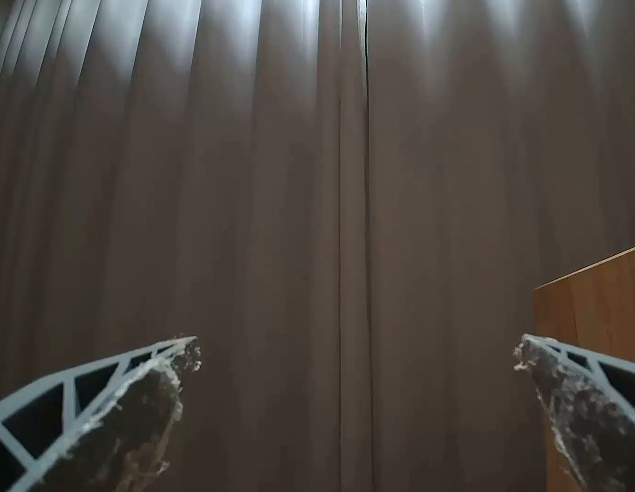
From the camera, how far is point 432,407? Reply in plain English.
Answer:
From the viewpoint of this photo, point 432,407 is 106.8 cm away.
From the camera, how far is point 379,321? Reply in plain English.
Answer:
From the viewpoint of this photo, point 379,321 is 114.8 cm away.
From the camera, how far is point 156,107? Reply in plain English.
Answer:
From the viewpoint of this photo, point 156,107 is 151.0 cm away.
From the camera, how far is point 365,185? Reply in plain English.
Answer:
From the viewpoint of this photo, point 365,185 is 125.7 cm away.
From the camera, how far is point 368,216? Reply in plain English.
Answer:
From the viewpoint of this photo, point 368,216 is 124.0 cm away.
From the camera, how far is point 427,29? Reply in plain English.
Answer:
From the viewpoint of this photo, point 427,29 is 135.0 cm away.
